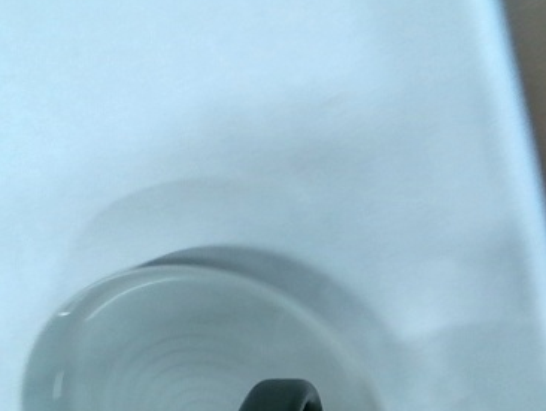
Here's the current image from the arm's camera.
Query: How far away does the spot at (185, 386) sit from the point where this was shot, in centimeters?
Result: Estimated at 27.5 centimeters.
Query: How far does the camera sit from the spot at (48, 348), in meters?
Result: It's 0.283 meters away.
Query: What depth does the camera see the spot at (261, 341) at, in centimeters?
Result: I'd say 26.0 centimeters.
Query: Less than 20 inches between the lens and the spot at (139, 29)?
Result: Yes.
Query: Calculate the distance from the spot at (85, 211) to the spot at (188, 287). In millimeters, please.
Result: roughly 60 millimeters
